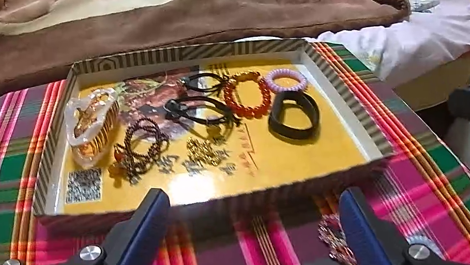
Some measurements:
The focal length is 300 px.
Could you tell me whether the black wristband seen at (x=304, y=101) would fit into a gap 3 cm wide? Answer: No.
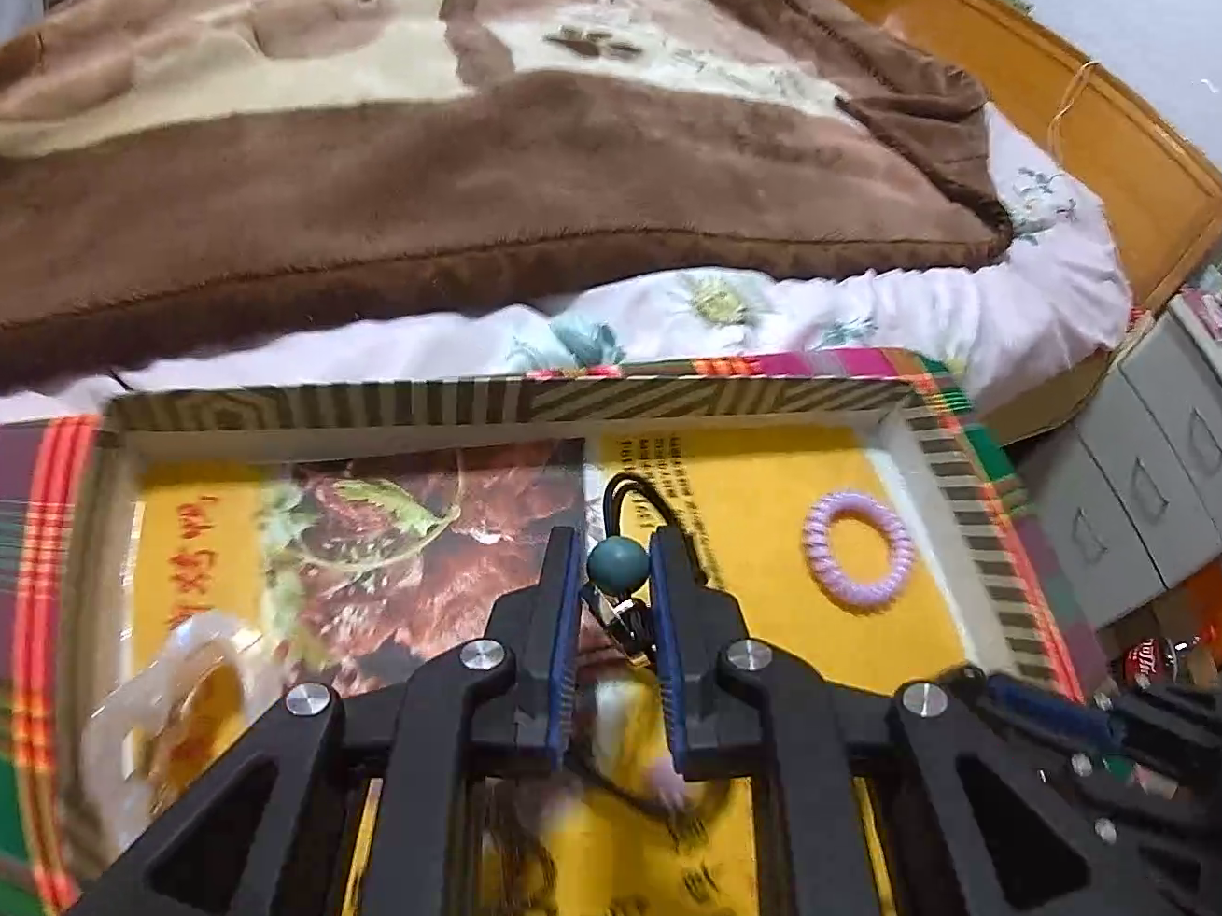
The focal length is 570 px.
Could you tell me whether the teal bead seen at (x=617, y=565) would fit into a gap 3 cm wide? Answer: Yes.
